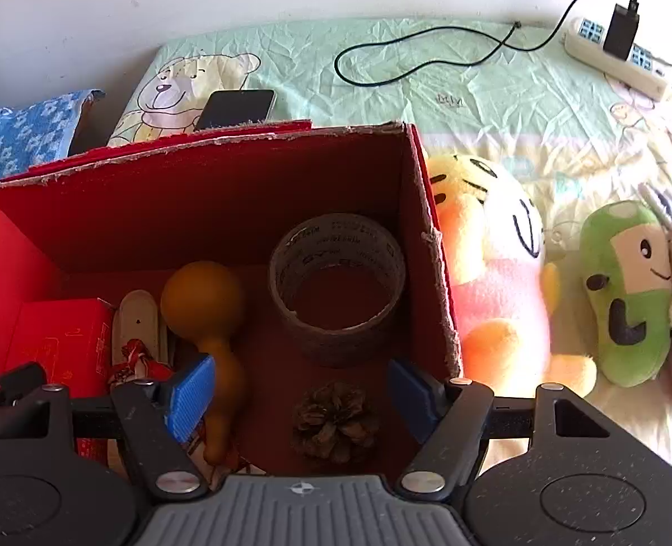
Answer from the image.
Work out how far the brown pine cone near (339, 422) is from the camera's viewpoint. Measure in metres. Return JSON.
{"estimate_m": 0.213}

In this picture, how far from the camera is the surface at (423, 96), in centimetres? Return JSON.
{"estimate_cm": 40.7}

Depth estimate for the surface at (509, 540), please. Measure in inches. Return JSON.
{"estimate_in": 1.8}

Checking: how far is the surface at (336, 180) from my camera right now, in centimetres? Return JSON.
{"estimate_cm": 23.3}

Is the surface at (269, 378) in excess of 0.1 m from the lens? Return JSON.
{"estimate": true}

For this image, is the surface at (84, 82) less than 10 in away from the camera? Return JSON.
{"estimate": false}

